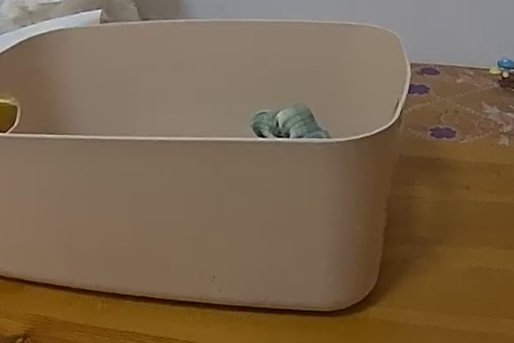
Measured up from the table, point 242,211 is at 7.8 centimetres.
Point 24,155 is 10.8 centimetres above the table.
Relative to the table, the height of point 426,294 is 0.0 centimetres.
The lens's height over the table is 25.7 centimetres.
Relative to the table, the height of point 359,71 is 8.4 centimetres.
